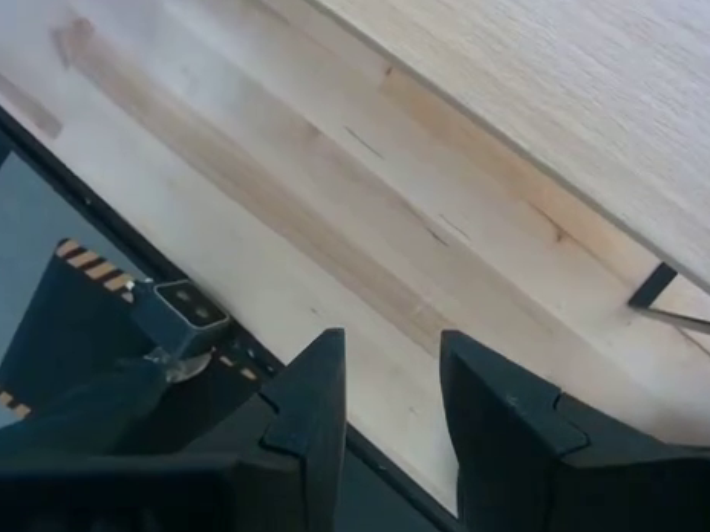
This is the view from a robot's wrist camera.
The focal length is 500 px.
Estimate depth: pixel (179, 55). about 0.360 m
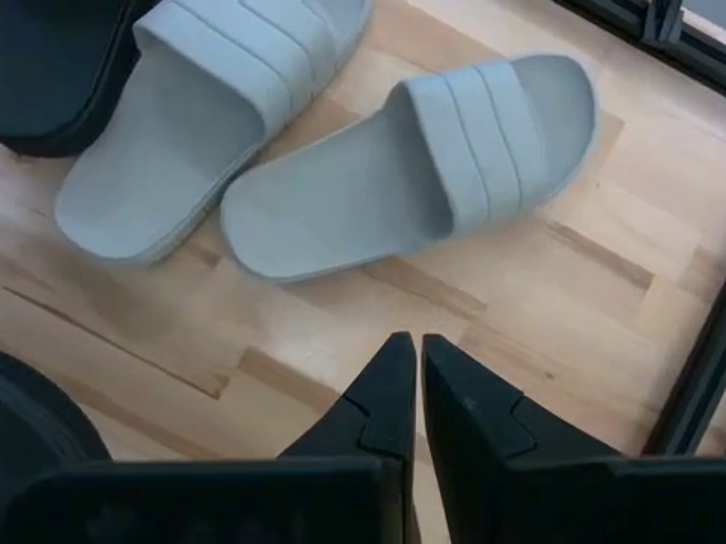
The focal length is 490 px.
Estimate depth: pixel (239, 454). about 0.337 m
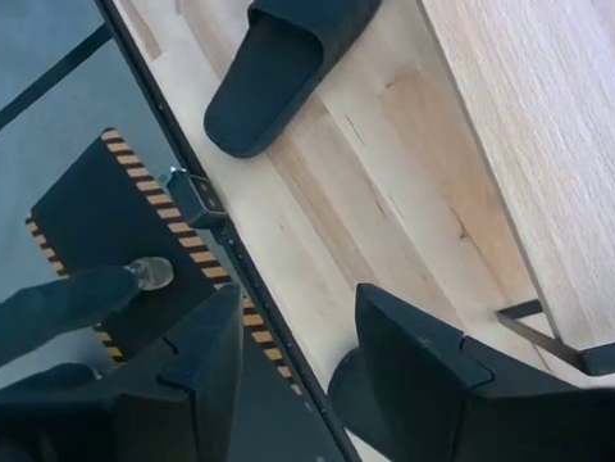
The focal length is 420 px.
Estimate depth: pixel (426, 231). about 0.388 m
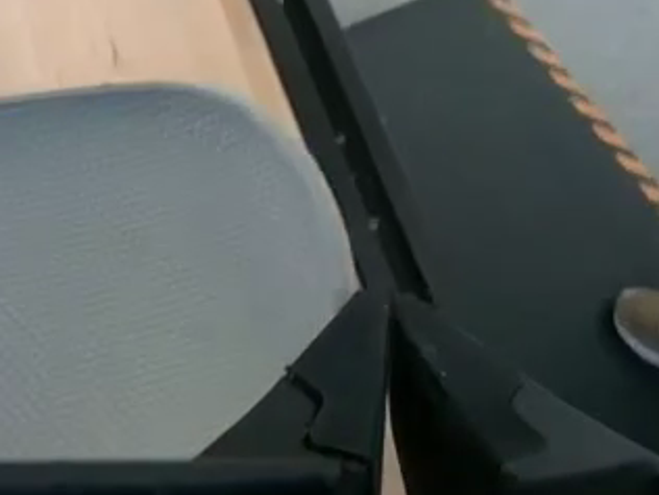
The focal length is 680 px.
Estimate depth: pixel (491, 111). about 1.008 m
